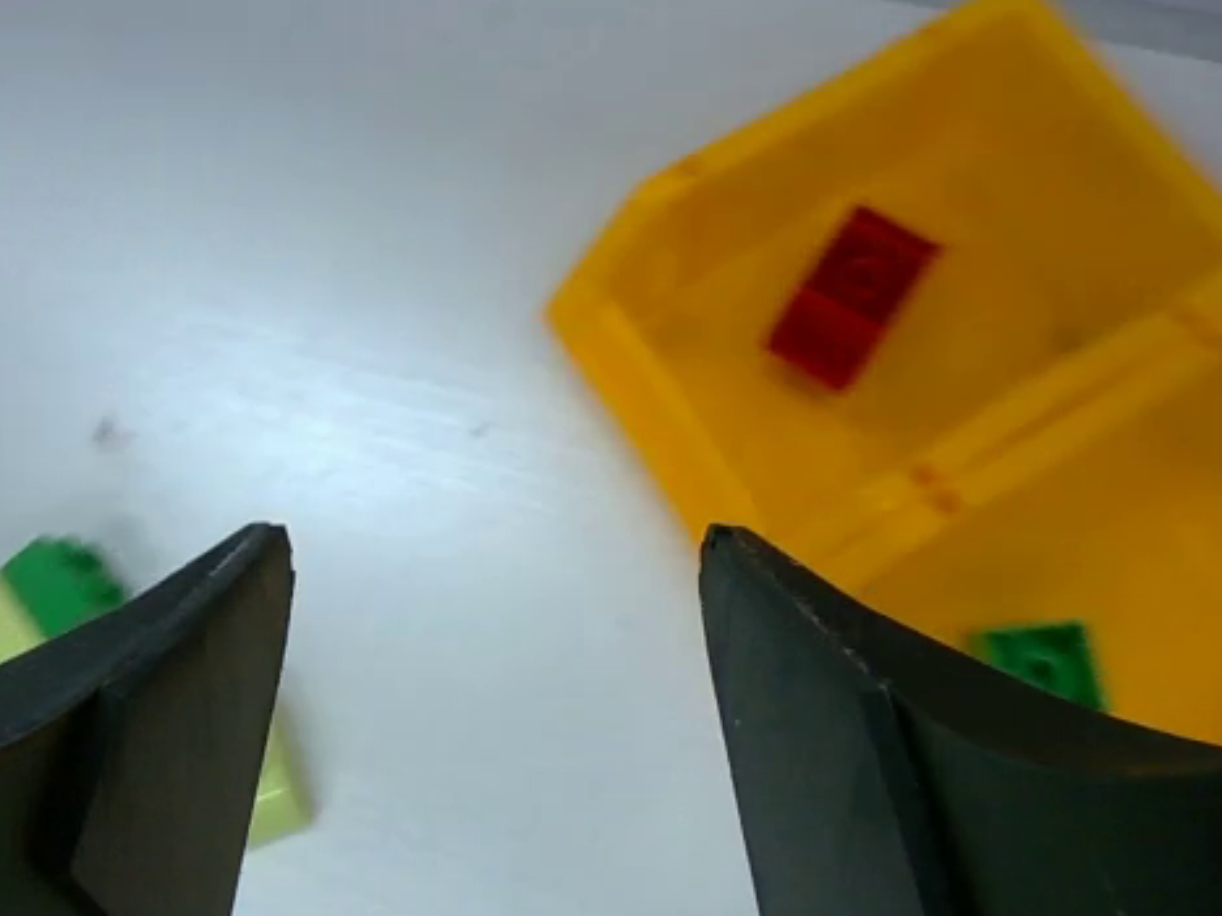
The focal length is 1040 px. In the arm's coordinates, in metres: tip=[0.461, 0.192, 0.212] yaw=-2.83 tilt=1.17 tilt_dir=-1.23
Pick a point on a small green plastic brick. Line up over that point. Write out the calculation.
Small green plastic brick: pixel (61, 582)
Going straight down, the gripper lands at: (555, 652)
Gap right in the image ≈ -0.161 m
Gap up in the image ≈ 0.021 m
Image right, in the arm's axes = (cos(yaw), sin(yaw)) = (cos(-2.83), sin(-2.83)) = (-0.952, -0.307)
Image up, in the arm's axes = (-sin(yaw), cos(yaw)) = (0.307, -0.952)
Move = gap right × image right + gap up × image up = -0.161 × (-0.952, -0.307) + 0.021 × (0.307, -0.952) = (0.160, 0.029) m
Target = tip + move = (0.461, 0.192) + (0.160, 0.029) = (0.621, 0.221) m
Length of the move = √(0.160² + 0.029²) = 0.163 m
Lined up before the move (within 0.02 m)? 0.163 ≥ 0.02, so no
